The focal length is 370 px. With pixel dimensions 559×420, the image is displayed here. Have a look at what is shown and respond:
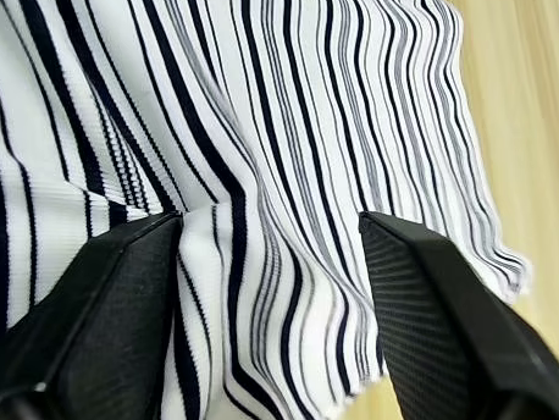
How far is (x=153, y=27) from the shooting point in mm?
99

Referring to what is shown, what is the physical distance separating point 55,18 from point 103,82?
0.017 meters

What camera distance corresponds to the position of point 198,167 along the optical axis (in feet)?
0.319

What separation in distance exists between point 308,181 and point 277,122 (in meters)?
0.023

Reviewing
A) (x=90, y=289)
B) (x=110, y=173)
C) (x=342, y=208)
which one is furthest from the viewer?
(x=342, y=208)

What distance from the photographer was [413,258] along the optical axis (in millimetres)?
68

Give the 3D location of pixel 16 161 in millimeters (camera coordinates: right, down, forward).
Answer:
(-52, -10, 73)

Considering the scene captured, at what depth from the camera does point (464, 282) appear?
0.062 metres

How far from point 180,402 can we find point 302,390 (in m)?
0.032

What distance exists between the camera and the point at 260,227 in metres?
0.103

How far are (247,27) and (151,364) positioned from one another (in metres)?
0.106

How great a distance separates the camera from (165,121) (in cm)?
9.6

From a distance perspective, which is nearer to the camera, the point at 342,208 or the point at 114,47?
the point at 114,47

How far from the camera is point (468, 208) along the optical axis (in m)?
0.199

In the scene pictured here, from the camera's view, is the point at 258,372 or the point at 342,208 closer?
the point at 258,372

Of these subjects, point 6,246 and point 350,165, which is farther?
point 350,165

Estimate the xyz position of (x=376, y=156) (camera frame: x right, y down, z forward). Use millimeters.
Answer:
(43, -23, 162)

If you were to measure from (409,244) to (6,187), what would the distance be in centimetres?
7.7

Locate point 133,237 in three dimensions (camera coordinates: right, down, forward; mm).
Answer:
(-31, 6, 78)

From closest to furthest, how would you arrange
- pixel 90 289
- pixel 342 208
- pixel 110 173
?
1. pixel 90 289
2. pixel 110 173
3. pixel 342 208

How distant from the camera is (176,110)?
9.8 centimetres

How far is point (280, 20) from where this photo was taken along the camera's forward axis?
13.6 centimetres
